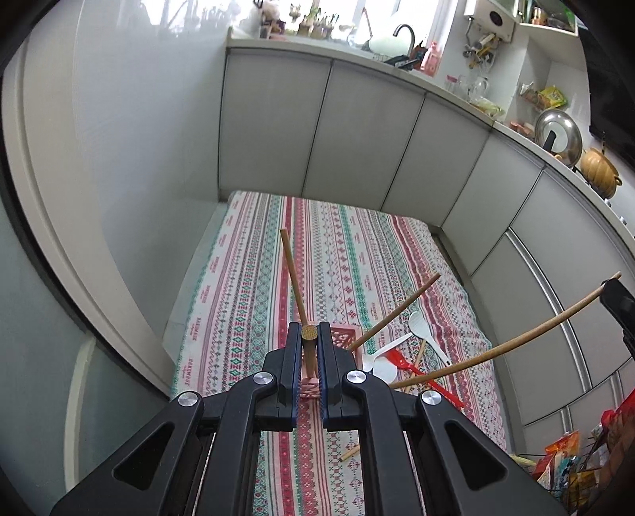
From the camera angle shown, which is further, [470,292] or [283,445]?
[470,292]

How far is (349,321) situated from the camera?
42.9 centimetres

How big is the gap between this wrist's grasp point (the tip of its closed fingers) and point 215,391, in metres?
0.251

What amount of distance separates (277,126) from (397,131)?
50.7 cm

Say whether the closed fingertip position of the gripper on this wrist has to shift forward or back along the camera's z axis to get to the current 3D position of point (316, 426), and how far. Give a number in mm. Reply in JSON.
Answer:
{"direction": "forward", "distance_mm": 160}

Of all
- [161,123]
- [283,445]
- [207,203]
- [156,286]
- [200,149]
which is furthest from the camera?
[207,203]

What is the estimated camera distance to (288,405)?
0.226ft

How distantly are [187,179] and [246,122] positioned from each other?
377 millimetres

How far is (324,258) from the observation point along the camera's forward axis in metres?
0.529

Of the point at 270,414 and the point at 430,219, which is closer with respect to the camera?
the point at 270,414

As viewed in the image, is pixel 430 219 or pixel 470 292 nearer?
pixel 470 292

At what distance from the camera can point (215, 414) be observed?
2.45 inches

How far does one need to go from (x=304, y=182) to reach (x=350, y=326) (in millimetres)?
910

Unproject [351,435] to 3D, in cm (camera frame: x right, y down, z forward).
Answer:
(5.9, 24.1, 28.9)

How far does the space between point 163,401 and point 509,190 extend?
4.464 feet

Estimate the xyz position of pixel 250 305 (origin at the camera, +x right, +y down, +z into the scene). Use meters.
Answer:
(-0.103, 0.065, 0.408)

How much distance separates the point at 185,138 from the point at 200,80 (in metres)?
0.204

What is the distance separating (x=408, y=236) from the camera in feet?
2.166

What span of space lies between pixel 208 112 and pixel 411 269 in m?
0.846

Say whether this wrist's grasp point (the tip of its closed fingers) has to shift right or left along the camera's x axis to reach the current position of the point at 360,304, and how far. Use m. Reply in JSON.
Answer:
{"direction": "right", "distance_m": 0.099}

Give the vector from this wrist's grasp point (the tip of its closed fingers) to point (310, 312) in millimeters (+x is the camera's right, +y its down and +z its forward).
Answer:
(0, 43, 299)

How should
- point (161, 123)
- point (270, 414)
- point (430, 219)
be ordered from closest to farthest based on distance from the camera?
point (270, 414)
point (161, 123)
point (430, 219)

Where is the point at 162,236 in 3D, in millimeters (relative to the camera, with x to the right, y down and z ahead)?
(-411, -89, 586)

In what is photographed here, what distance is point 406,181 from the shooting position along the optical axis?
1.063 metres

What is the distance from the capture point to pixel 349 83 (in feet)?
2.417

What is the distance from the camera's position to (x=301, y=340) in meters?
0.110

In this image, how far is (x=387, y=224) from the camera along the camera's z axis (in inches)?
26.78
